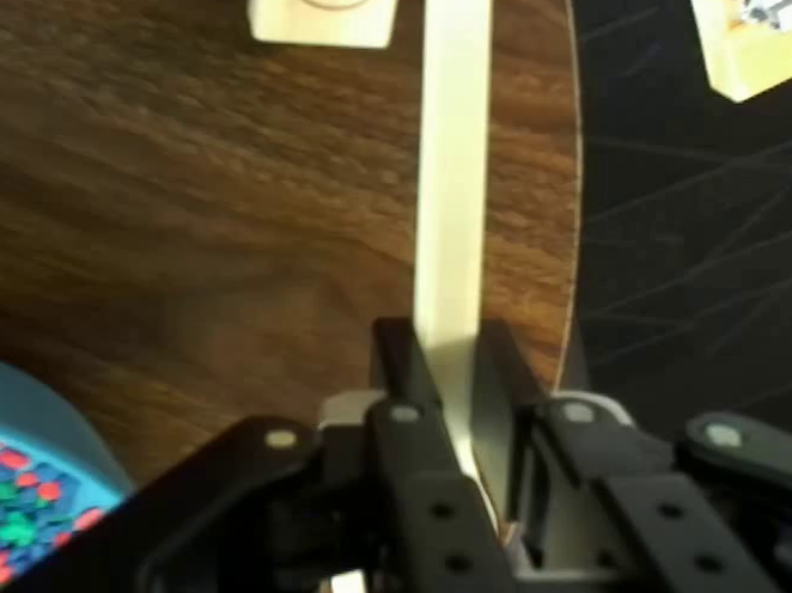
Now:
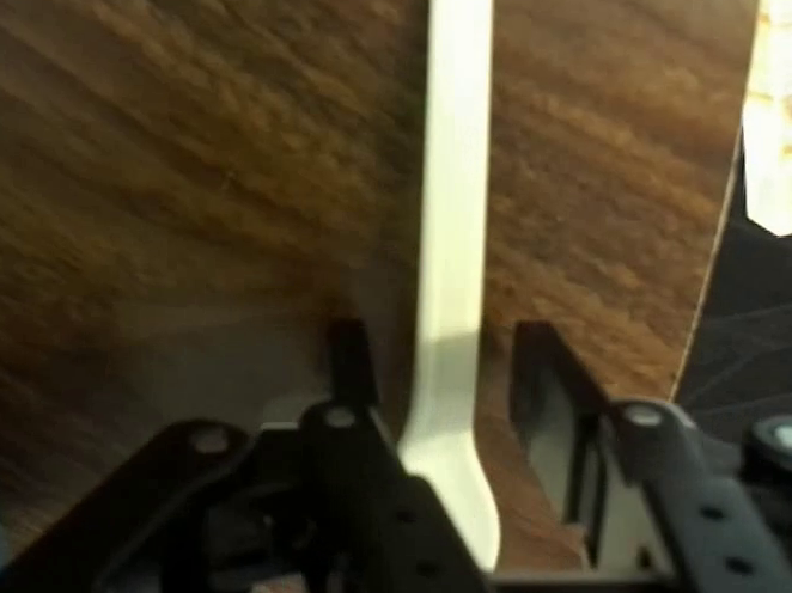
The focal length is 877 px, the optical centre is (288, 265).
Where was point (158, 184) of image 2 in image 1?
[178, 222]
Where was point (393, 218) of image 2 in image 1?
[343, 213]
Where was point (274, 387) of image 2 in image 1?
[285, 339]
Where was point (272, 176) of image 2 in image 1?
[253, 202]
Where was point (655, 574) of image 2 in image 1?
on the gripper
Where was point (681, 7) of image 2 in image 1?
[514, 37]
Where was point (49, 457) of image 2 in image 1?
[142, 410]
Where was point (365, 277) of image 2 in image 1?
[332, 255]
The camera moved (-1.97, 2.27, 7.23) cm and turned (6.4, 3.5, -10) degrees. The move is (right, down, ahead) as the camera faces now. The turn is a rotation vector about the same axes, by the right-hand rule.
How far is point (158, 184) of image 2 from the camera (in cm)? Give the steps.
Same point in image 1: (178, 222)
Lens distortion: small
Without the rotation = (178, 222) rotated by (-6.4, -3.5, 10) degrees = (124, 296)
Disparity in y = 296 - 184 = 112 px
Pixels from centre = 296 - 265 = 31 px
Depth = (focal length * move down - pixels from centre * move ahead) / disparity = (877 * 2.27 - 31 * 7.23) / 112 = (1990.79 - 224.13) / 112 = 1766.66 / 112 = 15.8 cm
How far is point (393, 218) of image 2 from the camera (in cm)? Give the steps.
Same point in image 1: (343, 213)
Lens distortion: small
Without the rotation = (343, 213) rotated by (-6.4, -3.5, 10) degrees = (289, 316)
Disparity in x = 289 - 393 = -104 px
Pixels from centre = 289 - 288 = 1 px
Depth = (focal length * move right - pixels from centre * move ahead) / disparity = (877 * (-1.97) - 1 * 7.23) / (-104) = (-1727.69 - 7.23) / (-104) = -1734.92 / (-104) = 16.7 cm
